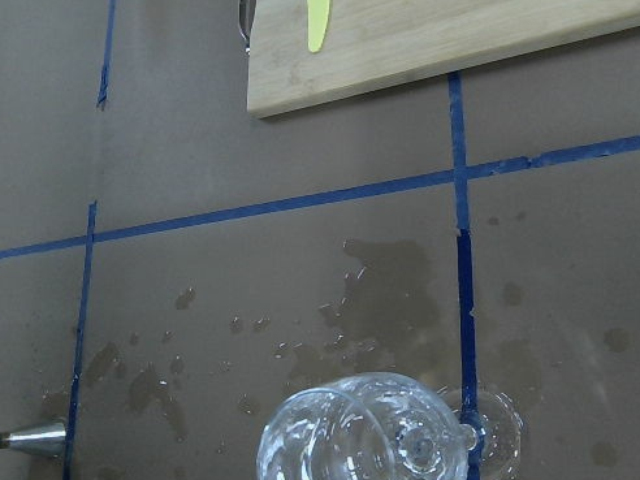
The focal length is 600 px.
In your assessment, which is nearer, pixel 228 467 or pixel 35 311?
pixel 228 467

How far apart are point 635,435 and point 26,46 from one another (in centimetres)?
79.6

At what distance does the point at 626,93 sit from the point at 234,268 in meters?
0.335

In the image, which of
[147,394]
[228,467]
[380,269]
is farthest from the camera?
[147,394]

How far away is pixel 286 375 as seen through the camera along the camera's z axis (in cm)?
48.0

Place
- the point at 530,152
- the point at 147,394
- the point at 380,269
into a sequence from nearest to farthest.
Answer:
1. the point at 530,152
2. the point at 380,269
3. the point at 147,394

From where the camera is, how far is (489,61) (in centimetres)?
44.3

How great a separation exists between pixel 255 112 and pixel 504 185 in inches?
9.26

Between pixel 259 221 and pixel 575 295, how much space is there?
0.269 meters

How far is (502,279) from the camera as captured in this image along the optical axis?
1.337 ft

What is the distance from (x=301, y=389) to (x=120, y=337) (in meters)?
0.213

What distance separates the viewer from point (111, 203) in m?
0.636

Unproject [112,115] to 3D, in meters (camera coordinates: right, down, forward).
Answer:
(-0.223, -0.134, 0.667)

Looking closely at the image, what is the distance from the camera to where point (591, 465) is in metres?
0.354

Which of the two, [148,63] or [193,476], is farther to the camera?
[148,63]

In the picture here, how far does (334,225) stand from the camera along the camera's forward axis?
0.488 metres

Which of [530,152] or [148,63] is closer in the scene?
[530,152]

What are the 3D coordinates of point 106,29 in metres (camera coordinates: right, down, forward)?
(-0.242, -0.239, 0.705)

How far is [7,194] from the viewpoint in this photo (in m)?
0.737

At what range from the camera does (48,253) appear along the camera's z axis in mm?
672

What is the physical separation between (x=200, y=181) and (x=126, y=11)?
9.98 inches

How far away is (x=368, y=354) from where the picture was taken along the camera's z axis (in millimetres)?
447

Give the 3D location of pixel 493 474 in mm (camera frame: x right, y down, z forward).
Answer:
(113, 153, 383)
